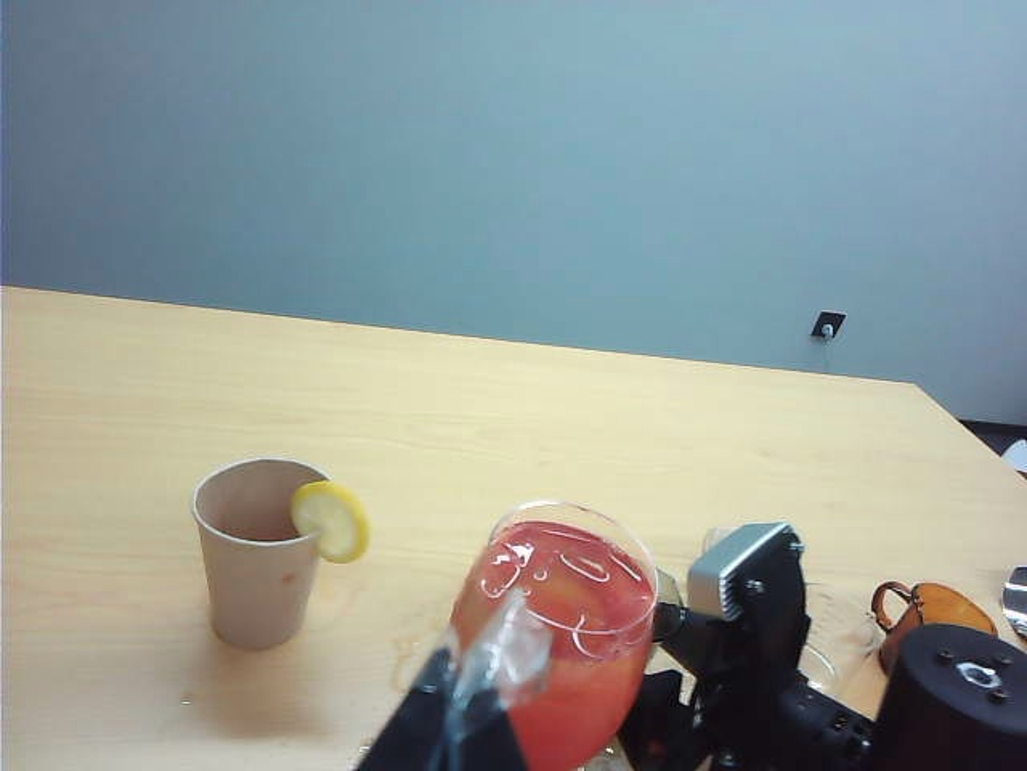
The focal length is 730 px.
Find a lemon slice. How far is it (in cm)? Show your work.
Position in the image: (332, 521)
Edge pixels: (301, 487), (362, 553)
Size in pixels = sqrt((362 - 301)**2 + (553 - 487)**2) = 90 px
Physical size ~ 4.8 cm
Distance from the camera = focal length * physical size / size in pixels = 730 * 4.8 / 90 = 38.9 cm
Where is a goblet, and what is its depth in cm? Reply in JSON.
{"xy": [562, 643], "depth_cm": 24.6}
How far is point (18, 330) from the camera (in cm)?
64.9
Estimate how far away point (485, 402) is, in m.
0.723
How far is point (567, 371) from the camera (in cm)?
82.0
